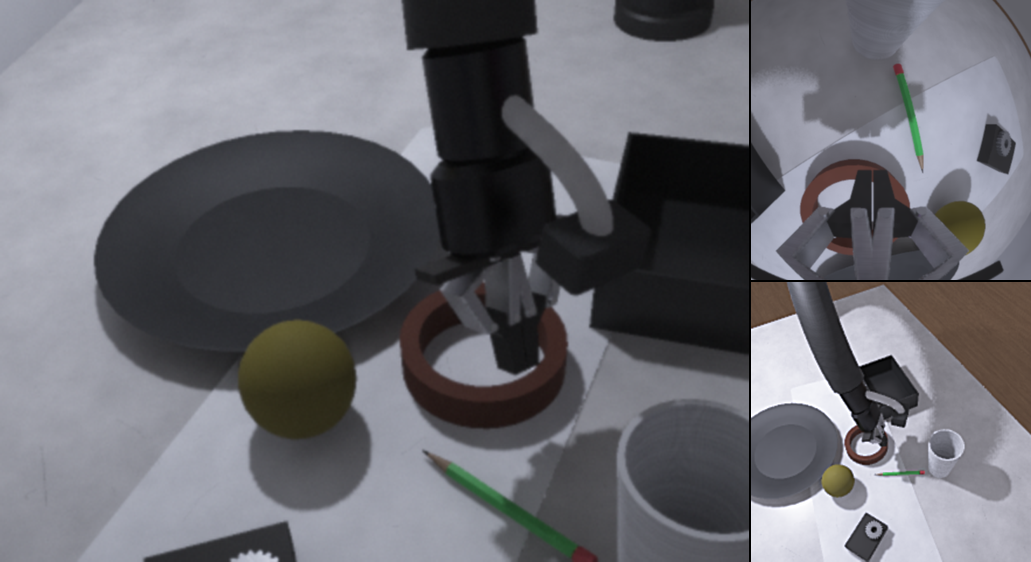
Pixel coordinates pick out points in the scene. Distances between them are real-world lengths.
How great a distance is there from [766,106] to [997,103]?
0.301 meters

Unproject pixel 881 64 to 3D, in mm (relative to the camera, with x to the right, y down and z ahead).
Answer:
(-7, -75, 128)

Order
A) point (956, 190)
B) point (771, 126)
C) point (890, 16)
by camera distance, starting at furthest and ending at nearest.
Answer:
1. point (956, 190)
2. point (771, 126)
3. point (890, 16)

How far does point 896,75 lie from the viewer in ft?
0.436

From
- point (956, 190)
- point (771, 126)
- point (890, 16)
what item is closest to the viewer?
point (890, 16)

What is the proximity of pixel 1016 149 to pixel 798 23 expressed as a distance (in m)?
0.391

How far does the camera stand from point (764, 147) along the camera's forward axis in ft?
0.332

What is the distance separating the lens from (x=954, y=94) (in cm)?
15.2

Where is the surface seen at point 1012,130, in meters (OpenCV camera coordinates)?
(0.223, -0.017, 0.195)

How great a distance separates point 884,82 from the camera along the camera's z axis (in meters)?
0.130

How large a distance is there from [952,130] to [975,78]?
0.279 ft

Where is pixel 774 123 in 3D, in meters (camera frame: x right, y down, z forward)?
(-0.111, -0.017, 0.103)

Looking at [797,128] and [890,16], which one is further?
[797,128]

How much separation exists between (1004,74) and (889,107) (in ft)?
0.776

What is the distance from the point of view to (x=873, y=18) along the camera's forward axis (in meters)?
0.063

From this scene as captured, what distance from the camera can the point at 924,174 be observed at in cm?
14.7

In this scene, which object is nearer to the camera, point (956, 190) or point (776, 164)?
point (776, 164)

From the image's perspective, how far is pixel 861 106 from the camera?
126 millimetres

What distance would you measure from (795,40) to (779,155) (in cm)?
12.4

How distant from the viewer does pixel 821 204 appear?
0.393 feet

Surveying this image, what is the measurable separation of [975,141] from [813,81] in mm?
199

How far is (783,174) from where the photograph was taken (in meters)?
0.108
